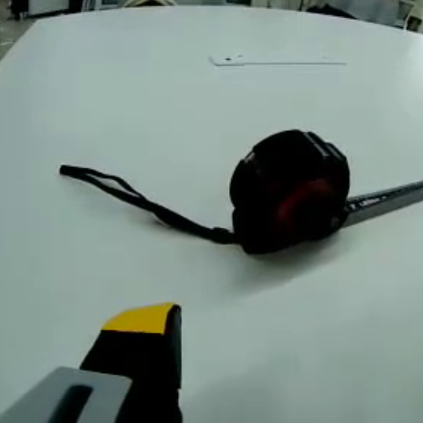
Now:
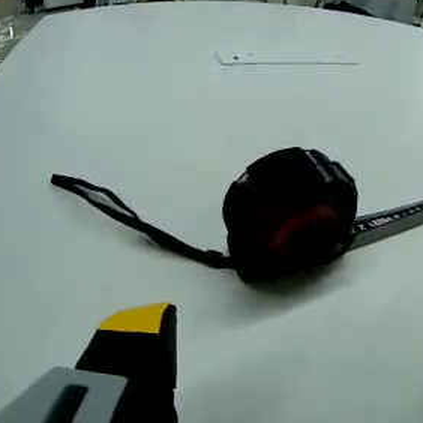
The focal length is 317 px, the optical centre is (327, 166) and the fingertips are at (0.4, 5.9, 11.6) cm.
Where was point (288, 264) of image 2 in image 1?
[290, 236]
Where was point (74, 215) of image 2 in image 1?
[83, 201]
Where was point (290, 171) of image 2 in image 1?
[291, 150]
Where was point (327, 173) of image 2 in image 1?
[324, 150]
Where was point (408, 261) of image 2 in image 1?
[397, 238]
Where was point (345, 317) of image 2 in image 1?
[342, 290]
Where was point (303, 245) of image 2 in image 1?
[304, 215]
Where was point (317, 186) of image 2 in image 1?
[316, 162]
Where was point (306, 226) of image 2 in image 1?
[307, 198]
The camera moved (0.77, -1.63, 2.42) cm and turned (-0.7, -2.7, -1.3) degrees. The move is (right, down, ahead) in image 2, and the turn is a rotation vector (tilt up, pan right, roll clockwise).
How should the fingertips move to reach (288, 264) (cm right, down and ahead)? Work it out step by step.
In image 1: (290, 236)
Lens distortion: too large to triangulate
Estimated depth: about 19.9 cm
Right of the camera: about -2.6 cm
Down from the camera: about 6.4 cm
From the fingertips = (right, down, depth) - fingertips = (-2.6, 6.4, 19.9) - (0.4, 5.9, 11.6) = (-3.0, 0.5, 8.3) cm
Between the fingers? no
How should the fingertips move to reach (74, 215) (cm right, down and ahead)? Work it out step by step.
In image 1: (83, 201)
Lens distortion: too large to triangulate
Estimated depth: about 19.1 cm
Right of the camera: about -20.4 cm
Down from the camera: about 3.9 cm
From the fingertips = (right, down, depth) - fingertips = (-20.4, 3.9, 19.1) - (0.4, 5.9, 11.6) = (-20.8, -2.0, 7.5) cm
Between the fingers? no
